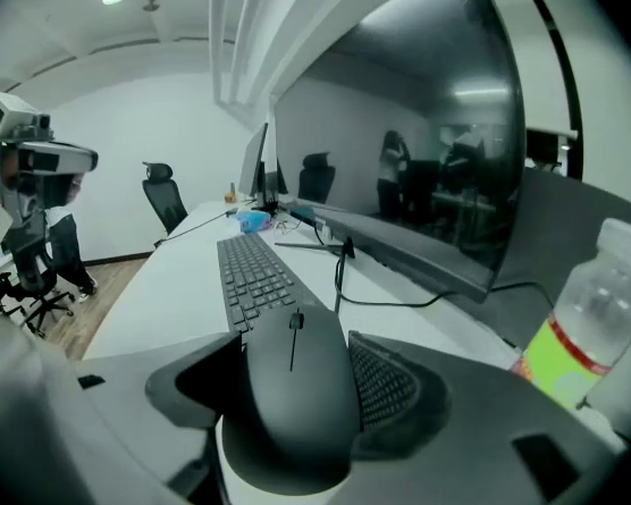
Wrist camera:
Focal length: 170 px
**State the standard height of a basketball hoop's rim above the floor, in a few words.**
10 feet (about 3.05 metres)

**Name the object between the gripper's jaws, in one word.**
Mouse

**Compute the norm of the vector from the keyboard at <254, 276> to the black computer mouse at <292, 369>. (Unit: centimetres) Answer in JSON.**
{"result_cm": 26.3}

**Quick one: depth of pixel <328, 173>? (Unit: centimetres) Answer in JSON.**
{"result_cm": 31.6}

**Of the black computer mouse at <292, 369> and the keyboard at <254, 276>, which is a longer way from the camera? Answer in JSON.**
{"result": "keyboard"}

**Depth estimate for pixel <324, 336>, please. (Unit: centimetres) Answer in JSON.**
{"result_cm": 9.2}

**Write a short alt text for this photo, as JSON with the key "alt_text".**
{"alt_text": "Wide-angle view from a gripper at a computer mouse on a white office desk, with a keyboard, a large monitor and a bottle nearby."}

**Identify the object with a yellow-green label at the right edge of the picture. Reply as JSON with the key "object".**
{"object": "plastic bottle"}

